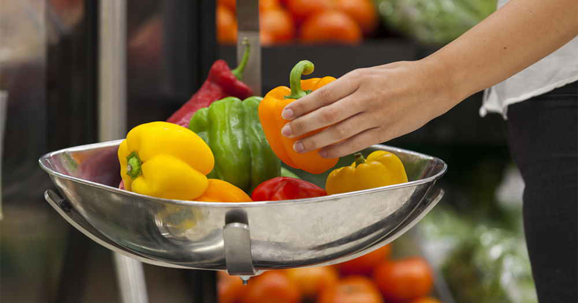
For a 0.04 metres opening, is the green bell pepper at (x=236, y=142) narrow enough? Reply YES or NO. NO.
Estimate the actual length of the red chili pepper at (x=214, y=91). 0.197 metres.
